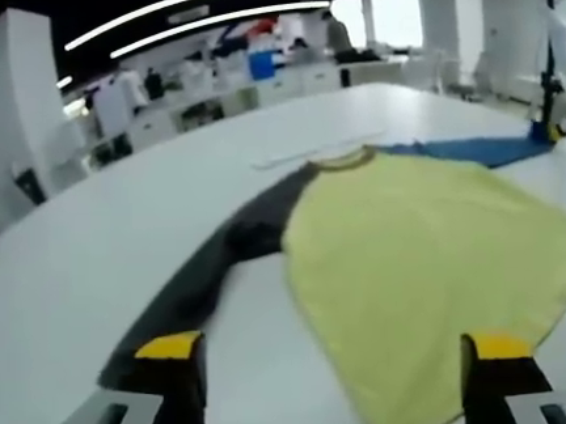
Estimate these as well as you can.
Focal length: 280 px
> Guess how far the point at (207, 283) is from the lens.
1. 29cm 2. 15cm
1. 29cm
> Guess how far the dark grey sleeve located at (197, 285) is from the lens.
1. 59cm 2. 29cm
2. 29cm
> Guess how far the blue sleeve located at (472, 151) is from the lens.
1. 21cm 2. 43cm
2. 43cm
> Guess how far the point at (244, 58) is from the lens.
1. 1033cm 2. 103cm 3. 478cm 4. 222cm
4. 222cm
> Guess how far the point at (138, 232) is from the lens.
1. 45cm 2. 228cm 3. 133cm 4. 77cm
1. 45cm
> Guess how far the point at (427, 254) is from the lens.
1. 120cm 2. 26cm 3. 56cm
2. 26cm
> how far away is the point at (476, 33) from the camera in this shot
1. 73cm 2. 282cm 3. 144cm
2. 282cm
